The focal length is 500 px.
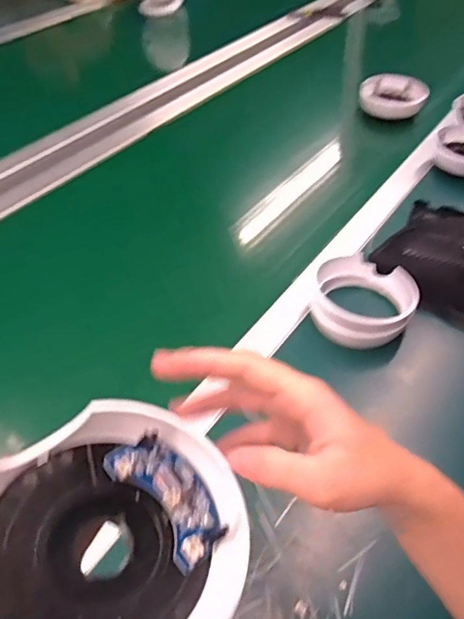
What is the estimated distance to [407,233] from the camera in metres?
0.612

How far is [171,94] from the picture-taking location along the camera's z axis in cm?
115.4

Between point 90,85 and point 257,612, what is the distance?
1.948 meters

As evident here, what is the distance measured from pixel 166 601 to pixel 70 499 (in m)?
0.064

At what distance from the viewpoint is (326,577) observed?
36.9 cm

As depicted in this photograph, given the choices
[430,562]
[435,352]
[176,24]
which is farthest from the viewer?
[176,24]

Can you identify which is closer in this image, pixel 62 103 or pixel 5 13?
pixel 5 13

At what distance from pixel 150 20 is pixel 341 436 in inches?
57.21

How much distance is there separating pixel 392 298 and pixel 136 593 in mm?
452

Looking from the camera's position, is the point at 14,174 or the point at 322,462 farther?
the point at 14,174

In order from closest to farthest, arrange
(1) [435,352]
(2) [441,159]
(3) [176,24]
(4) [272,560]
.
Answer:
(4) [272,560] < (1) [435,352] < (2) [441,159] < (3) [176,24]

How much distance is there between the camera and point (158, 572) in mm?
226

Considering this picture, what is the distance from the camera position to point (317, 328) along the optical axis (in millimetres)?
564

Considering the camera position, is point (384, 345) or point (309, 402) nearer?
point (309, 402)

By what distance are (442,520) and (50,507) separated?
7.65 inches

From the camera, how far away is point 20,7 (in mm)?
1538

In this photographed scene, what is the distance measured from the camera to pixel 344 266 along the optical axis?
1.966 ft

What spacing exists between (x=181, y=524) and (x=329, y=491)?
0.239 feet

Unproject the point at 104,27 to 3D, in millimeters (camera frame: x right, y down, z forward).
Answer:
(-399, -912, 1817)

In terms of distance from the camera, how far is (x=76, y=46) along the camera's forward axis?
1.861m

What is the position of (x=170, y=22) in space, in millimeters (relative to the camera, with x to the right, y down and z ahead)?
(-144, -740, 1420)

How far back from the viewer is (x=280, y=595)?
36.4 centimetres

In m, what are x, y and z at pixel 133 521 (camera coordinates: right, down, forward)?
(-0.046, 0.102, 0.236)
